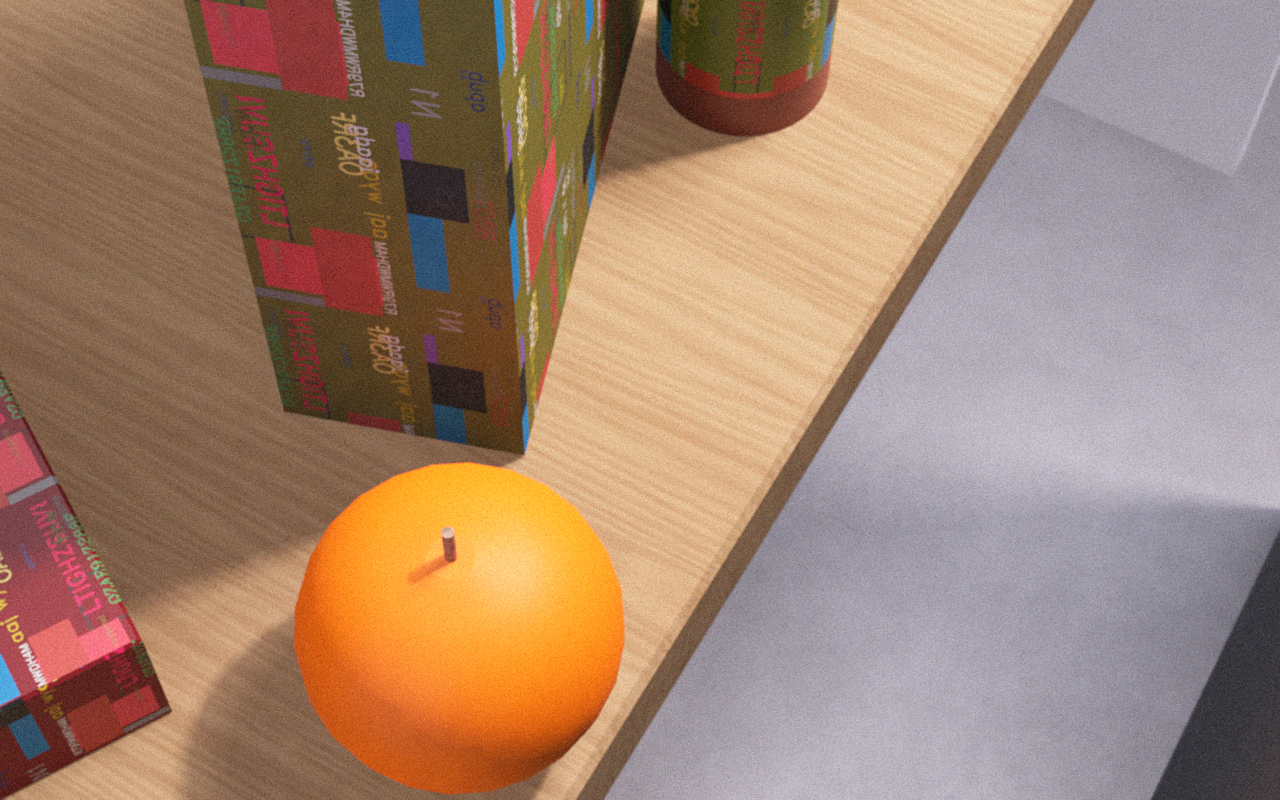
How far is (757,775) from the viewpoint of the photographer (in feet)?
3.65

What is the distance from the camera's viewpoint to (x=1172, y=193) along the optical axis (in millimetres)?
1303

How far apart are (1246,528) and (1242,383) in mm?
91

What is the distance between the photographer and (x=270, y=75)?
0.41m

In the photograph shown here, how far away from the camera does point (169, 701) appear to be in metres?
0.48

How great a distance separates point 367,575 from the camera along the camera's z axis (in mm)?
428

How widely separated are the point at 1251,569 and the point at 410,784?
82.0 centimetres

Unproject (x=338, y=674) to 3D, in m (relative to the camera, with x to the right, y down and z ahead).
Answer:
(-0.058, 0.053, 0.429)

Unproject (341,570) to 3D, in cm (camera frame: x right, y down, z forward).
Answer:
(-5.8, 3.3, 43.2)

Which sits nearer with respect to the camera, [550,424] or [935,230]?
[550,424]

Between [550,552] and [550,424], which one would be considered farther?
[550,424]

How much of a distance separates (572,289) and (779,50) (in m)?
0.07

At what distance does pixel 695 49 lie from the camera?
1.759ft

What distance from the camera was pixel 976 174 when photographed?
1.873 ft

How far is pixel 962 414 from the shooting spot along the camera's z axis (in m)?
1.22

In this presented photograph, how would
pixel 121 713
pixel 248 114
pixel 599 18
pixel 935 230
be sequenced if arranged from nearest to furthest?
pixel 248 114 → pixel 121 713 → pixel 599 18 → pixel 935 230

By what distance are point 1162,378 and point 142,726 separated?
863 mm

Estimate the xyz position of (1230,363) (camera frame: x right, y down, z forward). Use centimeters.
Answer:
(32.9, -2.0, 124.2)

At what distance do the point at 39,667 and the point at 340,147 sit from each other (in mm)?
120

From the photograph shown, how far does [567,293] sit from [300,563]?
0.303 feet

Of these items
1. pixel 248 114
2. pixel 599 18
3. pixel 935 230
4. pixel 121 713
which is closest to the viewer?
pixel 248 114

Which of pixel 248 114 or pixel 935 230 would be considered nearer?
pixel 248 114

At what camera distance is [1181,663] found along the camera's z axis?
1.15 meters
